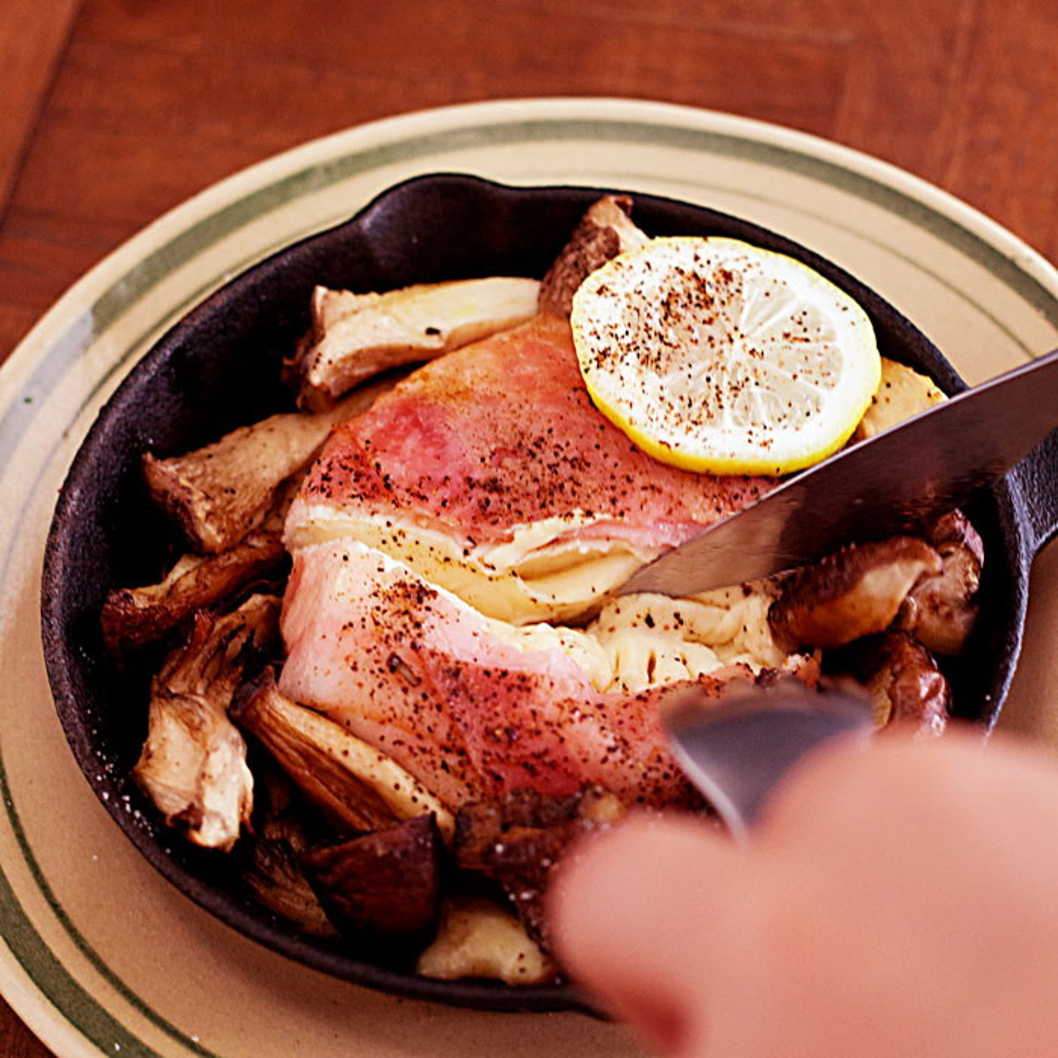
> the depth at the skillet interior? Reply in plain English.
The depth at the skillet interior is 0.404 m.
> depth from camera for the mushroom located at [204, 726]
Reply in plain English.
The mushroom located at [204, 726] has a depth from the camera of 0.339 m.
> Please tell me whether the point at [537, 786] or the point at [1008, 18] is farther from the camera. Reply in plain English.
Between the point at [537, 786] and the point at [1008, 18], the greater distance from the camera belongs to the point at [1008, 18].
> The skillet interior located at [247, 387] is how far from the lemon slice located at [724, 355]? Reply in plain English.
The distance of the lemon slice located at [724, 355] from the skillet interior located at [247, 387] is about 0.102 m.
